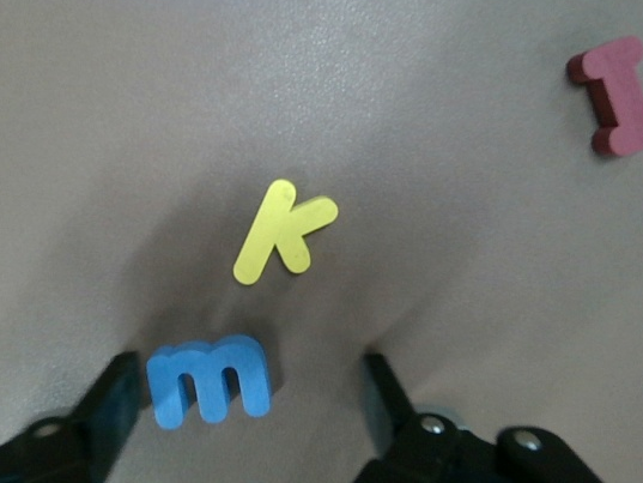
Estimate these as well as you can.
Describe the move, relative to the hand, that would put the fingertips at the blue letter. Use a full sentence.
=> Expressed in the hand's own frame, the displacement to the blue letter is 13 mm to the left, 12 mm up and 22 mm back.
